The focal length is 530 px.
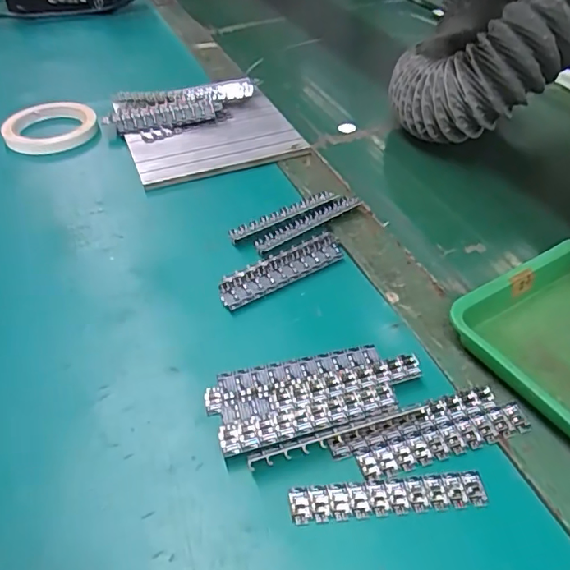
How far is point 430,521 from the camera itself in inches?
11.36

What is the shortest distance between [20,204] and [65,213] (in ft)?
0.155

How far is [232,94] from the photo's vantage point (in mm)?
632

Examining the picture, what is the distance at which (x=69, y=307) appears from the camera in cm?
41.4

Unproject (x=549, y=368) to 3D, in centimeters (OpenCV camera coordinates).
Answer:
(18.0, 5.7, 36.4)

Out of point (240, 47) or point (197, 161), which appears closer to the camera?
point (197, 161)

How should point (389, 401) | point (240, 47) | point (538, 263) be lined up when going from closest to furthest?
point (389, 401), point (538, 263), point (240, 47)

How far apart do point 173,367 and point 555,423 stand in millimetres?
240

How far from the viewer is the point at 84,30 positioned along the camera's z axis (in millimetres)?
854

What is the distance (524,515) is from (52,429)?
0.279 metres

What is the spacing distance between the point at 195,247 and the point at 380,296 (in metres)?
0.162

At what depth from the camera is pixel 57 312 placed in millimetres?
410

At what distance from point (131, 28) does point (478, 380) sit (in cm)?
80.3

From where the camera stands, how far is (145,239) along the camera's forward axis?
0.462 m

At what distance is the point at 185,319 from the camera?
0.394 m

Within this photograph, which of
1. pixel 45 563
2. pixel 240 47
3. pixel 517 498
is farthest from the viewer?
pixel 240 47

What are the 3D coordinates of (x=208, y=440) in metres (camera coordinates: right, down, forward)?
(-0.047, 0.094, 0.323)

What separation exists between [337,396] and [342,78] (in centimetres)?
55.9

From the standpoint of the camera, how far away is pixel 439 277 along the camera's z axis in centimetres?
43.3

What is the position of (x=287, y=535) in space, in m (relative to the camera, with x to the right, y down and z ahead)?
(0.001, 0.133, 0.284)

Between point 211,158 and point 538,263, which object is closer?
point 538,263

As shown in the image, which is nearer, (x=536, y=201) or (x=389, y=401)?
(x=389, y=401)

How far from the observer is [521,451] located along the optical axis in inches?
12.49
